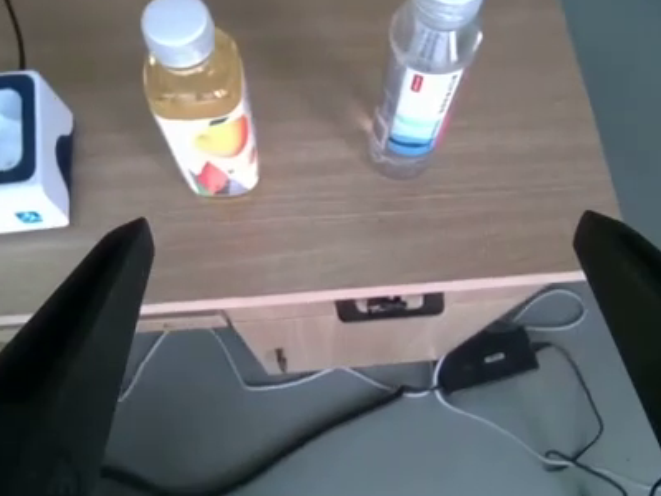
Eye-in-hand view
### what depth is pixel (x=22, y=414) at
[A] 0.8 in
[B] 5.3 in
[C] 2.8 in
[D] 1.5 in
C

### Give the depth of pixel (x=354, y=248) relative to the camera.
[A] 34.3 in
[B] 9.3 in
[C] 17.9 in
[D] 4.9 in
C

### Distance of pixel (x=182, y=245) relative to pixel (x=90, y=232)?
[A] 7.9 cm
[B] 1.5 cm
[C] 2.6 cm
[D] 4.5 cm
A

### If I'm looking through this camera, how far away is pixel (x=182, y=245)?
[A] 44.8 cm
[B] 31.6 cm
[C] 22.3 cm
A

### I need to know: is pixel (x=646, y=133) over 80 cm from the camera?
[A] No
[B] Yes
B

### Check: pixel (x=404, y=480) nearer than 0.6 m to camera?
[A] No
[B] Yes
A

